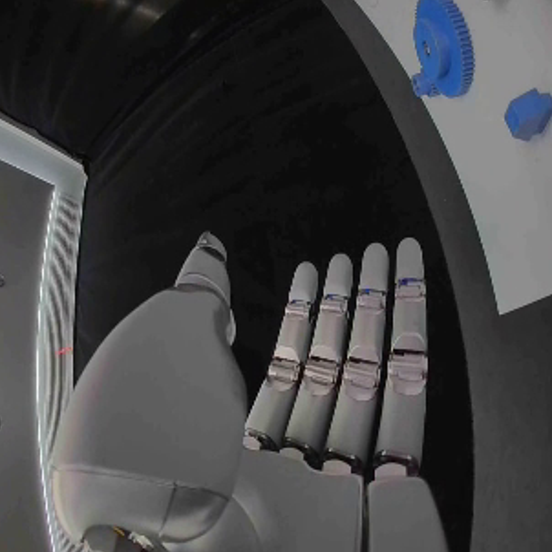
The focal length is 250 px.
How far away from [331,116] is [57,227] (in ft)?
5.170

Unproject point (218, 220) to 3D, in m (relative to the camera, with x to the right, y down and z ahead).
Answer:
(-0.178, -0.143, 0.755)

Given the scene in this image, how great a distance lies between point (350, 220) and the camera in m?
0.589

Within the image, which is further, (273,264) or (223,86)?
(223,86)

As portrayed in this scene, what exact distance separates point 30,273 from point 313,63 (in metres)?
1.608

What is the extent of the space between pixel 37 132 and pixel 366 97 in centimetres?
187.5

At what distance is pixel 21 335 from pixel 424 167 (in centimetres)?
165.2

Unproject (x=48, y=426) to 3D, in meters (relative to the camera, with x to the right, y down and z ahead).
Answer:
(-1.189, 0.634, 0.829)

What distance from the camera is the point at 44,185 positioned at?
1.085 metres

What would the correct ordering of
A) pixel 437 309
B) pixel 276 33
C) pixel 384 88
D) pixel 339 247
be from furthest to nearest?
1. pixel 276 33
2. pixel 339 247
3. pixel 437 309
4. pixel 384 88

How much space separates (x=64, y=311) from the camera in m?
1.089

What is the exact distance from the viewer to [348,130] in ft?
2.060

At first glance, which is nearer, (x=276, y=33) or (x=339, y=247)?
(x=339, y=247)

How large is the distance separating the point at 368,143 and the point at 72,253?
5.349ft

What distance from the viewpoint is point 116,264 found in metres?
0.981

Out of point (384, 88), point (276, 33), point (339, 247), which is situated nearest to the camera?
point (384, 88)

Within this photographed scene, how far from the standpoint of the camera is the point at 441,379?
0.447 metres

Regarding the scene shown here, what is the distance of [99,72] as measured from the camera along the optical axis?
961 mm

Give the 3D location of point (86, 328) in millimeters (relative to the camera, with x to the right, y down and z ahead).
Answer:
(-990, 206, 1034)

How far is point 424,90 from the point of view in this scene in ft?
0.540

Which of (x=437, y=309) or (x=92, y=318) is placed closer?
(x=437, y=309)

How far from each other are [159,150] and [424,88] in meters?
1.082

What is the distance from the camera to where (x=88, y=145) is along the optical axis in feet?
4.406
